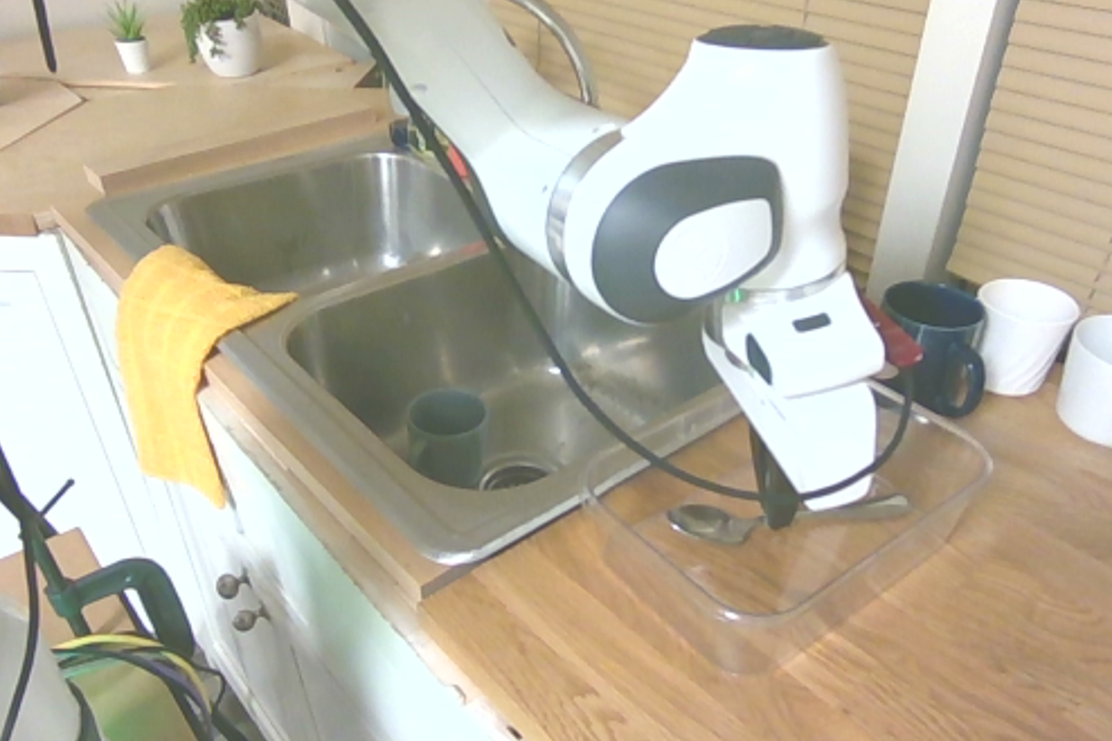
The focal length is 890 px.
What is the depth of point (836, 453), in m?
0.493
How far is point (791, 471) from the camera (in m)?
0.531
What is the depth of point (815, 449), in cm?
49.0
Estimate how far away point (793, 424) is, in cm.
48.8
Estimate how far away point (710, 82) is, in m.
0.436
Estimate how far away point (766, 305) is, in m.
0.500
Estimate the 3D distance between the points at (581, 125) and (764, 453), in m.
0.257
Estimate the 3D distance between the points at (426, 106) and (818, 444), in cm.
27.9
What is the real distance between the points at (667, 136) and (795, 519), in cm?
32.0
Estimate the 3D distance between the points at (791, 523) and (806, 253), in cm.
23.1
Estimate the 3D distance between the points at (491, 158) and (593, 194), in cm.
9.8
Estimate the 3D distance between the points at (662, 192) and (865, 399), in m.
0.169
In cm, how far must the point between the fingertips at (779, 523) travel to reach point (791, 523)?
1.1
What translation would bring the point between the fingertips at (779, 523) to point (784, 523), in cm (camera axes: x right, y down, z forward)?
0.0, -0.1, -1.1
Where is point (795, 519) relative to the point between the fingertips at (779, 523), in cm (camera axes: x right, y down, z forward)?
0.8, -0.5, -1.2
